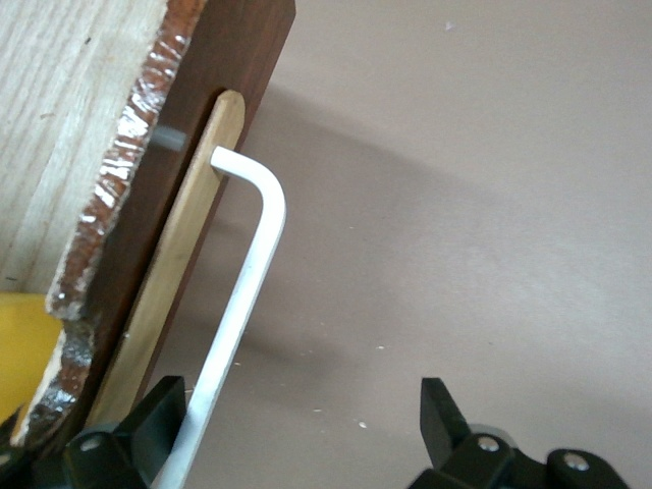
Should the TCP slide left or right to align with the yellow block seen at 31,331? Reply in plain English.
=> The yellow block seen at 31,331 is positioned to the gripper's left.
